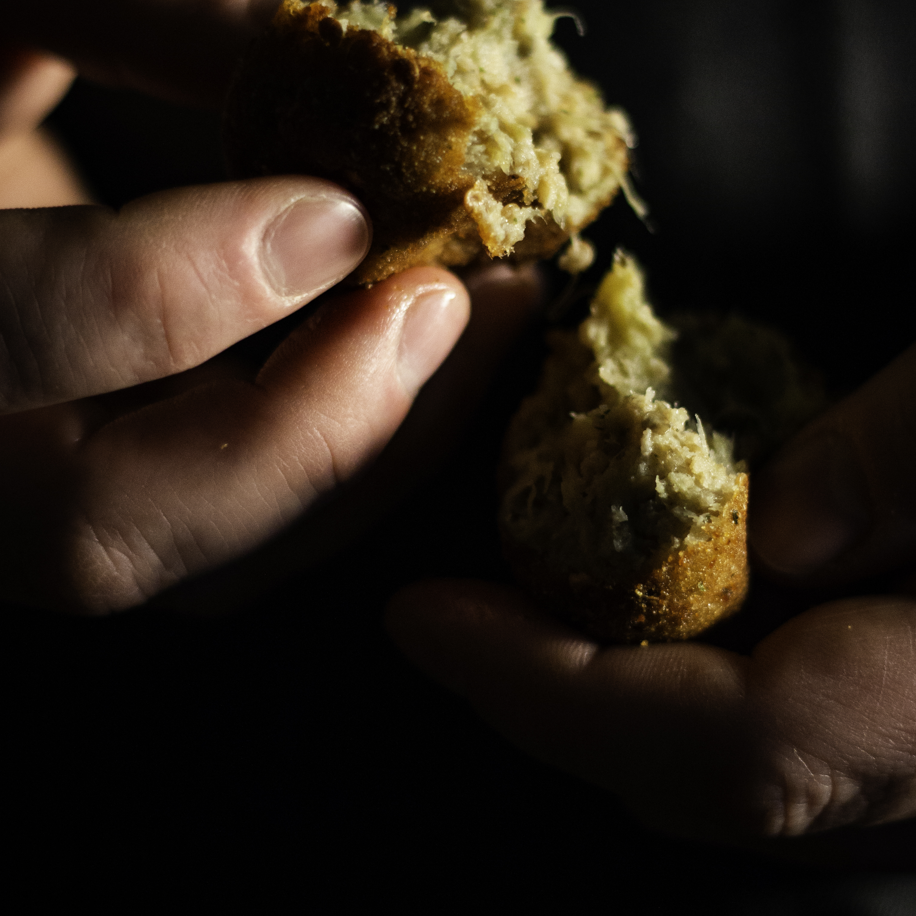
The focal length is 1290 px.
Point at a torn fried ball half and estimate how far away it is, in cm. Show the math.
Location: (435, 123)
Edges: (241, 70), (626, 179)
Apparent size = sqrt((626 - 241)^2 + (179 - 70)^2) = 400 px
Physical size: about 5.0 cm
Depth = focal length * physical size / apparent size = 1290 * 5.0 / 400 = 16.1 cm
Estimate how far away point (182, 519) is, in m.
0.180
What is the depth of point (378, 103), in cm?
15.2
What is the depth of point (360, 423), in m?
0.179
